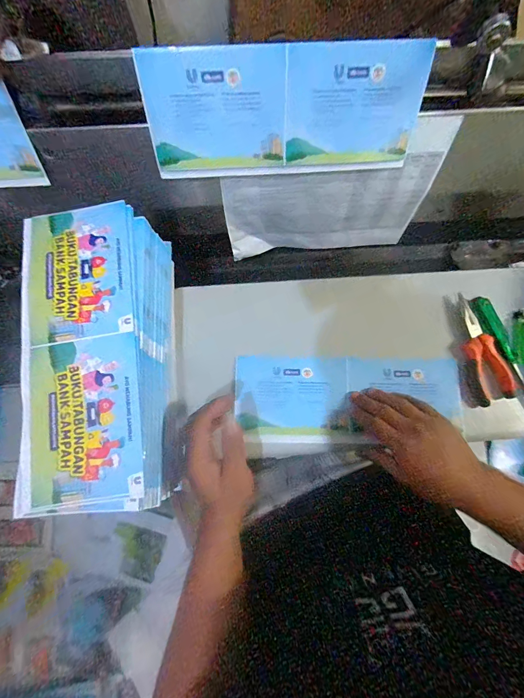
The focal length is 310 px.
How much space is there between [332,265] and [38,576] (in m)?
1.188

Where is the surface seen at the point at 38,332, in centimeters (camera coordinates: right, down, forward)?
(-23.1, -1.8, 31.8)

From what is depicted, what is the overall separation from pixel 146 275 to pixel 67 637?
1.129 m

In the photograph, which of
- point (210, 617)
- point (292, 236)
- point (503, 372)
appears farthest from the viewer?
point (292, 236)

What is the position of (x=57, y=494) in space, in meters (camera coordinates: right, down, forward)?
(-0.192, 0.136, 0.288)

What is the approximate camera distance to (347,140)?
372 mm

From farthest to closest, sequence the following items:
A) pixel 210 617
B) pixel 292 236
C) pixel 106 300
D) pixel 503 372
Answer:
pixel 292 236 > pixel 503 372 > pixel 210 617 > pixel 106 300

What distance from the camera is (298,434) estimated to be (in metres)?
0.413

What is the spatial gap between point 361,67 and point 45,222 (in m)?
0.381

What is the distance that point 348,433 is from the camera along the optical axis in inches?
15.99

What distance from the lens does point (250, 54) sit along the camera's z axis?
30.7cm

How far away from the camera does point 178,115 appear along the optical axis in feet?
1.120

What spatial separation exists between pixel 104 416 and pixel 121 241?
185mm

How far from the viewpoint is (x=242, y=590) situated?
1.256ft

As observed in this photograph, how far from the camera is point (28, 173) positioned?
1.218ft

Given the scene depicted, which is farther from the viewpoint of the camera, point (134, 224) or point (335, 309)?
point (335, 309)

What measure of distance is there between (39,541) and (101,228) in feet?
3.414

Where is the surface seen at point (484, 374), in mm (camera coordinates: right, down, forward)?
(300, 34, 413)

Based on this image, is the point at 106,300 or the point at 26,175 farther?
the point at 26,175

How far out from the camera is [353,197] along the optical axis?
0.446 m

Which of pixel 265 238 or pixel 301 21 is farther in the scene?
pixel 301 21

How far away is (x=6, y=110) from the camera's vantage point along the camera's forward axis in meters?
0.330

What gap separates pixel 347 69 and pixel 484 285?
1.087 ft
